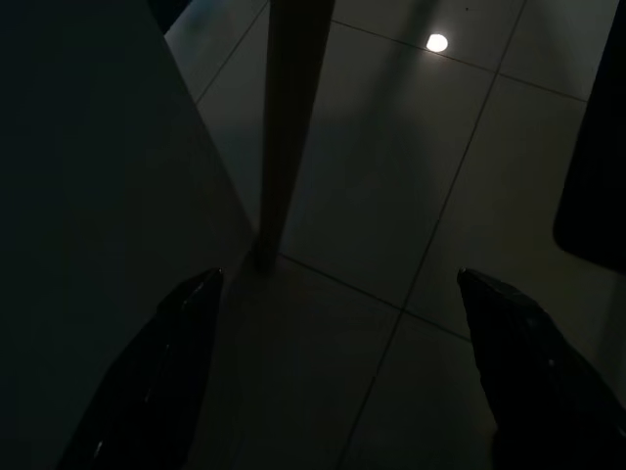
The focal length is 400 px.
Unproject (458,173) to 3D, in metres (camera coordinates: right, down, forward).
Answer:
(0.298, -0.125, 0.828)

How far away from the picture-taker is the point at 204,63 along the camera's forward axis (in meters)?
0.931

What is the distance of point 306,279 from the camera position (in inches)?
30.09

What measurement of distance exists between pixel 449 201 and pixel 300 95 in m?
0.532

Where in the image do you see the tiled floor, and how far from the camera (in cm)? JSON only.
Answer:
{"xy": [411, 196], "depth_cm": 81.3}

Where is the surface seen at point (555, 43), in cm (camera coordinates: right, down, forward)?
(56.0, -44.4, 92.4)

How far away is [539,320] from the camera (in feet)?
0.266

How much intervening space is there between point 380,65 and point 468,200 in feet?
1.236

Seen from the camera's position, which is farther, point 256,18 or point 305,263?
point 256,18

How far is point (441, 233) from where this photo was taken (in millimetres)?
784

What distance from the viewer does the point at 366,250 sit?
77.6cm

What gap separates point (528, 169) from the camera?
32.50 inches

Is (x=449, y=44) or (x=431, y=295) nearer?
(x=431, y=295)

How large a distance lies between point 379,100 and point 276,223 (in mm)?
461

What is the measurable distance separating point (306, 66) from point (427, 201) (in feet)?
1.753

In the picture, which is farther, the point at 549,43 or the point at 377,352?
the point at 549,43

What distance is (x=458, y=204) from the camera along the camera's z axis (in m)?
0.805

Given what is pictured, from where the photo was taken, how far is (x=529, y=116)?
34.05 inches
